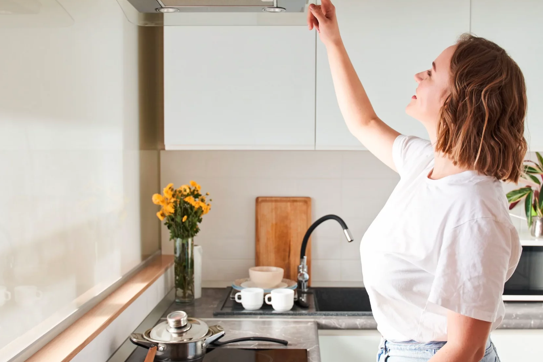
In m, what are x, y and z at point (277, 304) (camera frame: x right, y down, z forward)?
(0.02, 0.46, 2.27)

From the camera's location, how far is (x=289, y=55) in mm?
2372

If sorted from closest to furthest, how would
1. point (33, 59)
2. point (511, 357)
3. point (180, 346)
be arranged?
point (33, 59), point (180, 346), point (511, 357)

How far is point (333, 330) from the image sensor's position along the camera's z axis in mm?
2223

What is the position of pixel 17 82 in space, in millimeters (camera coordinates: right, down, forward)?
(-520, -200, 1275)

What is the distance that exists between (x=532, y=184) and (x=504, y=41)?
0.65m

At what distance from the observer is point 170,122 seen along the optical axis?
7.78ft

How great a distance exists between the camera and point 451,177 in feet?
4.02

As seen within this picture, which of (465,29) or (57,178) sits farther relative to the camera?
(465,29)

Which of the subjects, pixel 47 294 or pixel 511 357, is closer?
pixel 47 294

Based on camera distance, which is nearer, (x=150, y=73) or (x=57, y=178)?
(x=57, y=178)

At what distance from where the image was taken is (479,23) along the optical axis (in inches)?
92.3

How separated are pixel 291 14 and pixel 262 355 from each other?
1.02 meters

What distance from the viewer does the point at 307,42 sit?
2.37 m

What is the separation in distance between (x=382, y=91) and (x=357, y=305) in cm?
88

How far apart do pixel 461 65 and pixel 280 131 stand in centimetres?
120

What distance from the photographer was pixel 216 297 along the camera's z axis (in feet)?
8.40

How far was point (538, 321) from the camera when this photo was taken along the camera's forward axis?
2153 millimetres

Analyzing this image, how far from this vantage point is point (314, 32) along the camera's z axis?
235cm

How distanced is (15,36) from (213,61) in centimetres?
116

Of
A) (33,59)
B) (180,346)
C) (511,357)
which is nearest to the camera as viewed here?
(33,59)

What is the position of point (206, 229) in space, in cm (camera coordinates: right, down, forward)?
(-30, 22, 276)

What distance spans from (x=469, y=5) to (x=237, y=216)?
1.29m
